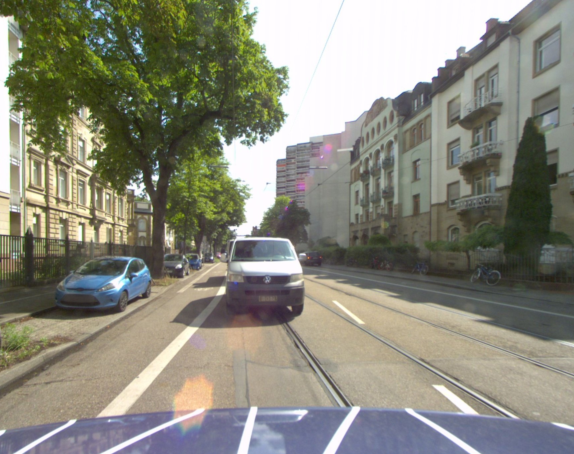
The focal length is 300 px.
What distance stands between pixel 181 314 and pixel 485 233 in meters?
15.9

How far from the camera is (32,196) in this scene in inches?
755

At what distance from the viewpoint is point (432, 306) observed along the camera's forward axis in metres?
9.43

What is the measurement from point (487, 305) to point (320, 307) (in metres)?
5.68

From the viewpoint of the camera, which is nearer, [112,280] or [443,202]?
[112,280]

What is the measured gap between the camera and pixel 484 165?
78.3ft

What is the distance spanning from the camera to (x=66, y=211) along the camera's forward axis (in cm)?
2287

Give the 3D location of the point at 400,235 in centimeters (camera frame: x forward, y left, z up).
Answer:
(3432, -1201, -112)

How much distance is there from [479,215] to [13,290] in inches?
1097

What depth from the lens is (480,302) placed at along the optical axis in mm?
10761

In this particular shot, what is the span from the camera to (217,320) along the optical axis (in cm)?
706

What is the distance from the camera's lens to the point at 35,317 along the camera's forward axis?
6.57m

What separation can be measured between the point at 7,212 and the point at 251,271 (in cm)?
1896

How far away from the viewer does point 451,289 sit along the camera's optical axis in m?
14.8

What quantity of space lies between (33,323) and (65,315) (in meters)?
0.65

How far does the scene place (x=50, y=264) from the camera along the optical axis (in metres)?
12.1

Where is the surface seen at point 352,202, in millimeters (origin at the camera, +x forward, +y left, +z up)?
(48810, -9808, 3539)

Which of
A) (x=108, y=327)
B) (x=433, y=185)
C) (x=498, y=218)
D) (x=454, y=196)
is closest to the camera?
(x=108, y=327)

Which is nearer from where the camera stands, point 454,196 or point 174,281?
point 174,281

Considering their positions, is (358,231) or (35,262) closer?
(35,262)

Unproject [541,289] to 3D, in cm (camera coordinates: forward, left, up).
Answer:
(1294, -991, -254)

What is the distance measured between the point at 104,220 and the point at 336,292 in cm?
2694

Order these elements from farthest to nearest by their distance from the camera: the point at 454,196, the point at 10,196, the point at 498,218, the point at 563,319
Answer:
the point at 454,196 > the point at 498,218 > the point at 10,196 > the point at 563,319
